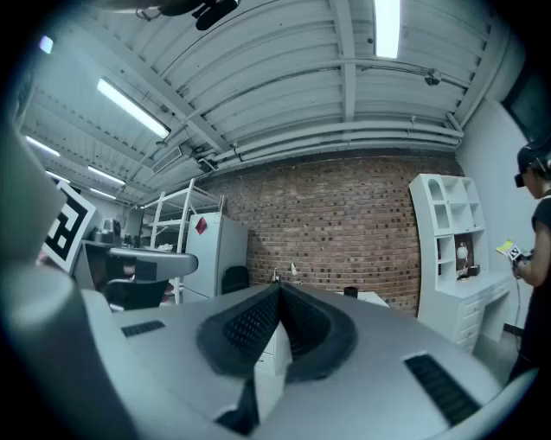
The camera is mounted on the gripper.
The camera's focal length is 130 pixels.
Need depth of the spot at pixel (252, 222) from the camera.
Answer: 179.7 centimeters
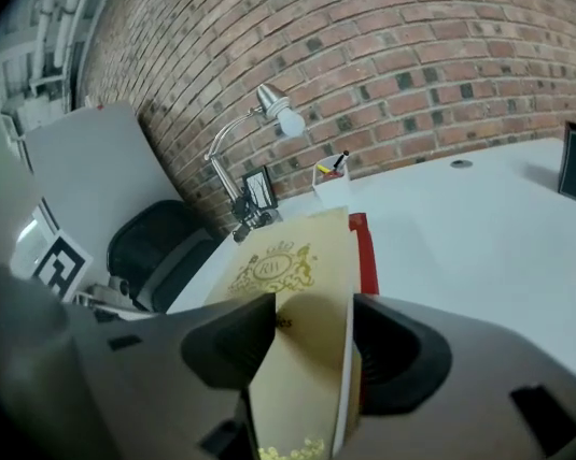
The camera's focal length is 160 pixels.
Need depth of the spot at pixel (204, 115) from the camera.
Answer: 48.0 centimeters
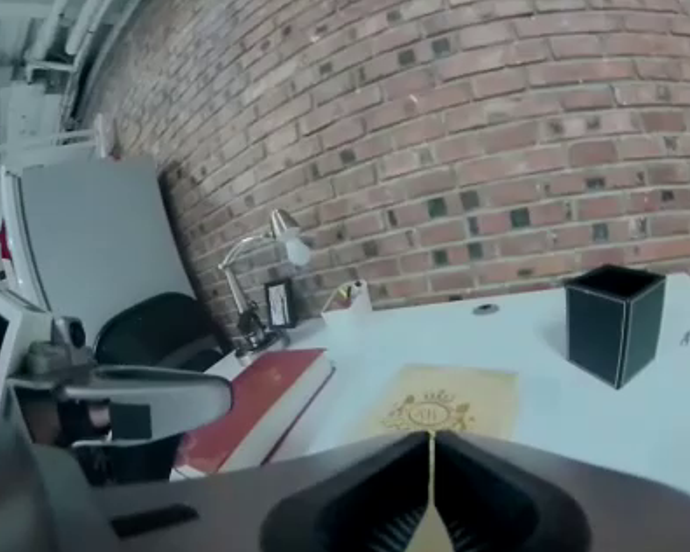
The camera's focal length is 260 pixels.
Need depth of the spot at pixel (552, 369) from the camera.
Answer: 25.1 centimeters
